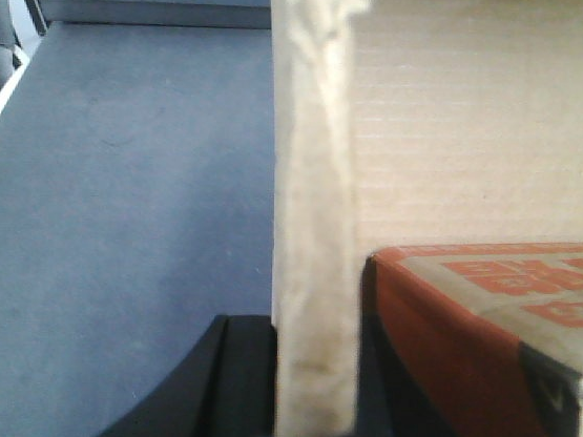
Need depth of the smaller red-printed box at (491,328) from the camera. I need it in inches. Roughly is fine.
5 in

How far do you reckon pixel (56,373) is from the smaller red-printed box at (491,328)? I need it in inches. Roughly is fine.
17 in

What's the camera-distance offset of pixel (26,385) beyond pixel (293,329)? I need it in inches. Roughly is fine.
15 in

Find the distance between pixel (202,65) and the camera. I need it in inches. Roughly is fine.
31 in

Estimate the distance between the camera and pixel (57,327). I need it in inches. Roughly is fine.
20 in

Does pixel (582,23) or pixel (56,373) sit farther from the camera?
Pixel (56,373)

